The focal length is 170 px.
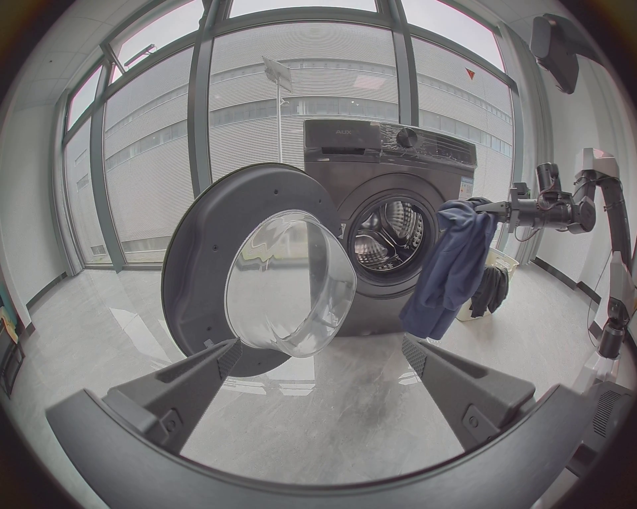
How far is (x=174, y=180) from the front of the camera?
104.4cm

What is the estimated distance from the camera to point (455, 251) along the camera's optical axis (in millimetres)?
304

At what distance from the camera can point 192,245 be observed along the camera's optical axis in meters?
0.185

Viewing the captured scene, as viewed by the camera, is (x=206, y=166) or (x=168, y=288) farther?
(x=206, y=166)

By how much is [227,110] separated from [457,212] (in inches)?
58.37

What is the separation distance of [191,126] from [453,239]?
1.488m

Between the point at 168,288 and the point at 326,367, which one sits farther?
the point at 326,367

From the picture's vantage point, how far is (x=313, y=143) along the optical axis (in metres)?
0.414

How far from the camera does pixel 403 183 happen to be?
46.9 cm

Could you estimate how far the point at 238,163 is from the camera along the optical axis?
43.04 inches

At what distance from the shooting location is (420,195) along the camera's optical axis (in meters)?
0.484

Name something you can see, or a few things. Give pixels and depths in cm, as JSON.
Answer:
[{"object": "blue cloth garment", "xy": [451, 271], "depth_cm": 31.8}, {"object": "grey front-loading washing machine", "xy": [399, 166], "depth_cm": 44.3}]

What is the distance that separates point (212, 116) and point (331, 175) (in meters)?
1.231

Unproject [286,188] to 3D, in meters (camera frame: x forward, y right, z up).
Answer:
(0.279, -0.052, 0.111)

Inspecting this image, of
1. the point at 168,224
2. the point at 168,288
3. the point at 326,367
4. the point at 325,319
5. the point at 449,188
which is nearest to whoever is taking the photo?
the point at 168,288

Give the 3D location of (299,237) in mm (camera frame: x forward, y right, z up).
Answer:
(331, -35, 31)

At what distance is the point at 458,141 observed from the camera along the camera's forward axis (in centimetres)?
39.7

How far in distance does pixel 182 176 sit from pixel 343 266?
140.9cm
